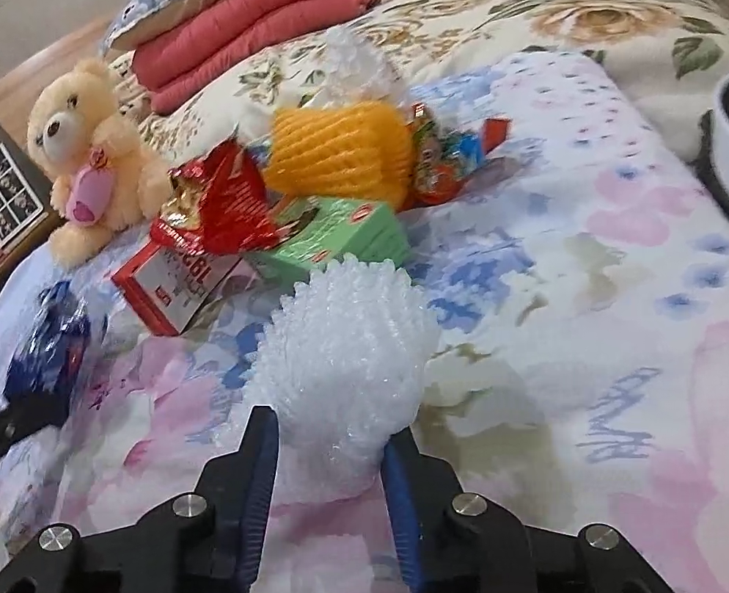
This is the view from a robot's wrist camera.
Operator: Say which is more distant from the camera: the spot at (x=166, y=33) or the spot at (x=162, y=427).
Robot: The spot at (x=166, y=33)
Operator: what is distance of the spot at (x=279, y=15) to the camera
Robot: 81.2 centimeters
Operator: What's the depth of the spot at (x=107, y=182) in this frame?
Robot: 40.9 centimeters
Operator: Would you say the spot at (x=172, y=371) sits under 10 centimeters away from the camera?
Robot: No
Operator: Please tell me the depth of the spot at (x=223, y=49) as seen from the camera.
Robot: 85.8 centimeters
